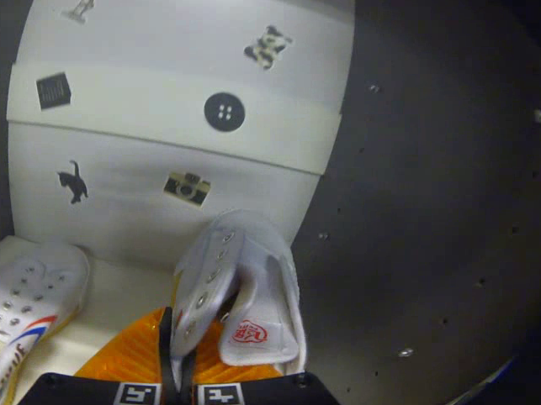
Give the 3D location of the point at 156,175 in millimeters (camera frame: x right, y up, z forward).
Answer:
(-110, 31, 252)

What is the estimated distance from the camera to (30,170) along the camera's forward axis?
209 mm

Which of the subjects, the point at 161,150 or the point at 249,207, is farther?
the point at 249,207

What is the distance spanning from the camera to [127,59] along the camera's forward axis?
7.75 inches

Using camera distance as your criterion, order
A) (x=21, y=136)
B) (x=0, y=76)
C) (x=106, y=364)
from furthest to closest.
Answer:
1. (x=21, y=136)
2. (x=0, y=76)
3. (x=106, y=364)

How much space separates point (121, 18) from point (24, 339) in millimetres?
326

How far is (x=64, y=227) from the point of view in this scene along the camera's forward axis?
248 millimetres

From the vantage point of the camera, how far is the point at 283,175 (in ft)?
0.94

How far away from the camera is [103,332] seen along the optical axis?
18.4cm

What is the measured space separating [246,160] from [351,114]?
0.389 feet

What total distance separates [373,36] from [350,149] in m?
0.13

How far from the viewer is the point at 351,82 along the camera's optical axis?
254 mm

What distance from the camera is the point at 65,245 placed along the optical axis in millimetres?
241

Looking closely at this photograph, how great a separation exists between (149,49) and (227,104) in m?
0.10

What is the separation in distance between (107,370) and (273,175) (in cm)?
24.4

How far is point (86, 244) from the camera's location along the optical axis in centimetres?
26.4

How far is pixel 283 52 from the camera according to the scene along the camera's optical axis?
235 millimetres

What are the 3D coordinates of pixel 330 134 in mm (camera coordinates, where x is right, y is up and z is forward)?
(66, 80, 279)

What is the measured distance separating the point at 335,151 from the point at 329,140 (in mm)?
16

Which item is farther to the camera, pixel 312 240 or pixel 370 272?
pixel 312 240

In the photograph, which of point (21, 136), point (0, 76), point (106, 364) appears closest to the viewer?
point (106, 364)

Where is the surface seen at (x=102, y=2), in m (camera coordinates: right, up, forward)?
(-0.139, 0.229, 0.162)

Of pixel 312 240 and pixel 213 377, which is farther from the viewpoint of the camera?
pixel 312 240
